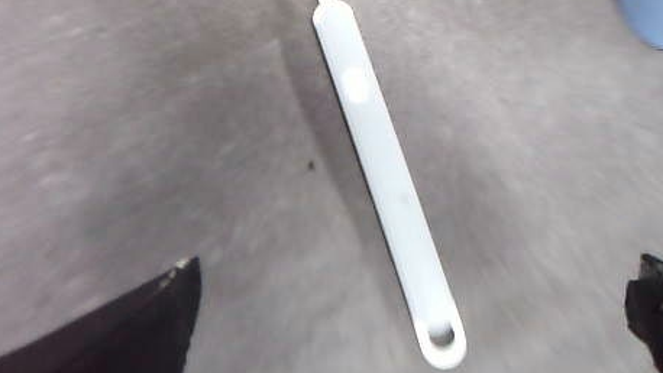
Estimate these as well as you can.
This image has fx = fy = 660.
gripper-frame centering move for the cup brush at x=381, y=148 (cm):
left: 2; down: 3
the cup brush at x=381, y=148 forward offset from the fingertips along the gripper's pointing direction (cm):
17
